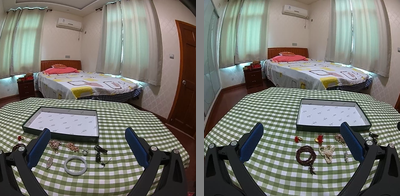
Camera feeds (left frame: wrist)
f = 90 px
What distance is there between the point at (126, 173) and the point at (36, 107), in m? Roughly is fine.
Best guess: 0.62m.
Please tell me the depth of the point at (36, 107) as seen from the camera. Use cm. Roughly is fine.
Somewhere near 52cm.
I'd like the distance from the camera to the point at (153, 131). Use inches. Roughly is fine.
The point at (153, 131) sits about 16in away.
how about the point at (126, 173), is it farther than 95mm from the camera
yep
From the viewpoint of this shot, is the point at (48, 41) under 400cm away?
yep
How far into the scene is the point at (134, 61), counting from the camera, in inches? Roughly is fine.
About 64in from the camera.
